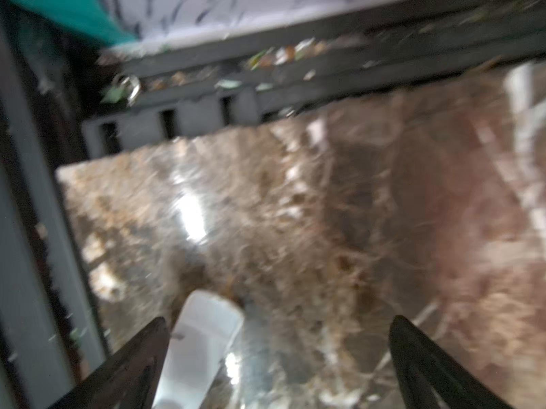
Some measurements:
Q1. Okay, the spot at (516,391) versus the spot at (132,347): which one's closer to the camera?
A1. spot at (132,347)

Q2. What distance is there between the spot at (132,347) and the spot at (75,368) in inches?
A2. 2.2

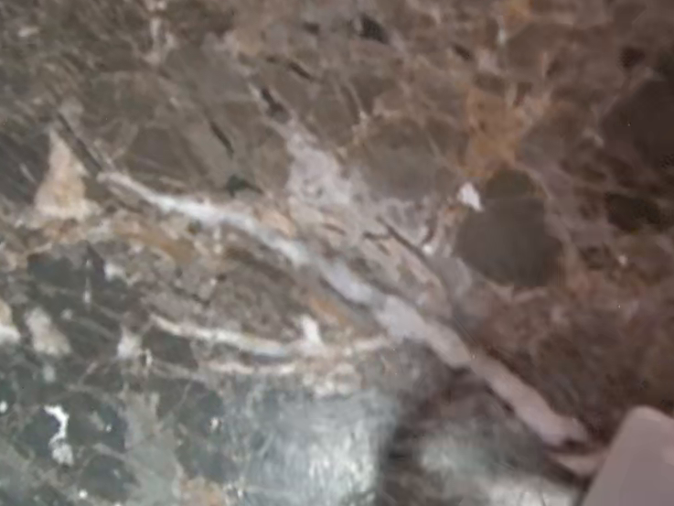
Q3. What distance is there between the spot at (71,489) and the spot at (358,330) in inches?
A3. 3.1

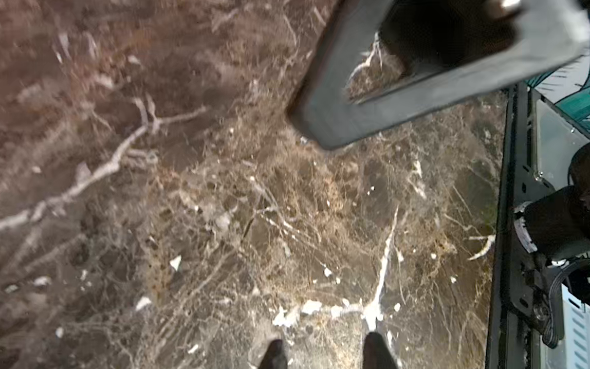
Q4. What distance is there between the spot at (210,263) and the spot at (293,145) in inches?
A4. 4.8

